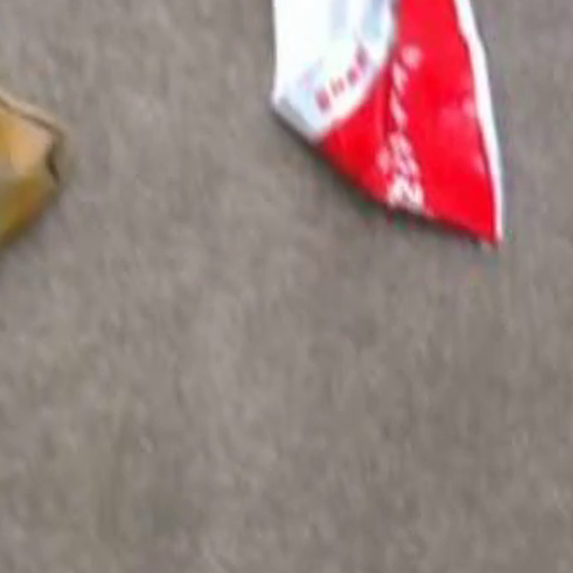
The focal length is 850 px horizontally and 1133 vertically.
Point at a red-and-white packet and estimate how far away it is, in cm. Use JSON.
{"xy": [378, 82], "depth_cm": 35.0}
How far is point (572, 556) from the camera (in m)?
0.320
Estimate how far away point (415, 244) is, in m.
0.371
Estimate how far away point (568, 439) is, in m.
0.340
